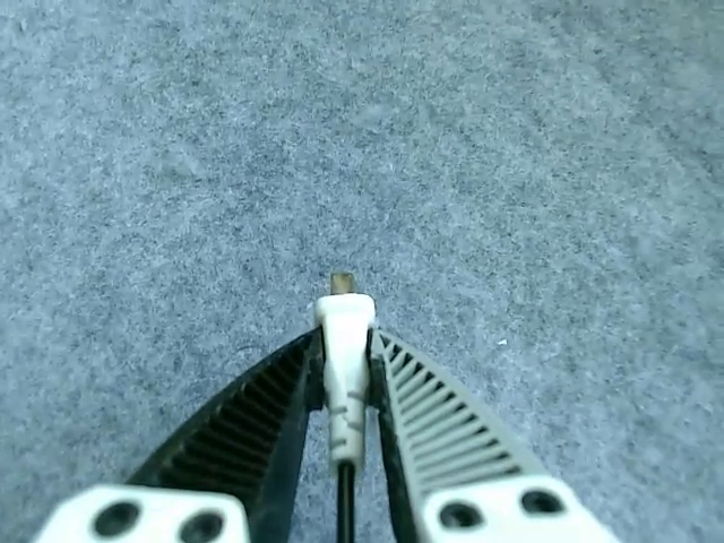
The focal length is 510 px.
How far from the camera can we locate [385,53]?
21.0cm

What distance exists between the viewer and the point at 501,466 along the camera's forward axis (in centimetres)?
8.2

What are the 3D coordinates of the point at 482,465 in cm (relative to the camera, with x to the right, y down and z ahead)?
(2.0, 3.1, 8.3)

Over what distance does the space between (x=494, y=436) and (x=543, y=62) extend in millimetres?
171

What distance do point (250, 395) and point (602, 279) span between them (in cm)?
13.3

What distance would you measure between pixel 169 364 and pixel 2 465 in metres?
0.06

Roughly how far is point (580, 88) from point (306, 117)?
0.11 metres

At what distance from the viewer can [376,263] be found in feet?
0.60

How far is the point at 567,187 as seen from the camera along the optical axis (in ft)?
0.62

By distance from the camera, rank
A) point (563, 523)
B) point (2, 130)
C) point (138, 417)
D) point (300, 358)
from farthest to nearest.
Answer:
1. point (2, 130)
2. point (138, 417)
3. point (300, 358)
4. point (563, 523)

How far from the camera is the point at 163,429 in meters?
0.17

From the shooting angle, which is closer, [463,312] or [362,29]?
[463,312]

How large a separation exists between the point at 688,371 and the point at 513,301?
0.06 meters

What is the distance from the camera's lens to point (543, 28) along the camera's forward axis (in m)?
0.21

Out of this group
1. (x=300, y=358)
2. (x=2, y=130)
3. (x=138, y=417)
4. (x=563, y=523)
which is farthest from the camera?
(x=2, y=130)

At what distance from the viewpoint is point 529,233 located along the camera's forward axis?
0.607 feet

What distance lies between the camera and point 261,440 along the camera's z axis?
0.09m

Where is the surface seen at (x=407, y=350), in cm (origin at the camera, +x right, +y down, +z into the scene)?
(1.1, 1.8, 11.7)

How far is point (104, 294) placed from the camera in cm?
18.1

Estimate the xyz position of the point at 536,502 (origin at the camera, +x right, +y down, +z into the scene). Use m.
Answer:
(0.026, 0.034, 0.076)

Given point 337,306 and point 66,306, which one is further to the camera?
point 66,306

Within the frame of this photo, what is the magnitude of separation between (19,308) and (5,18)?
134 mm
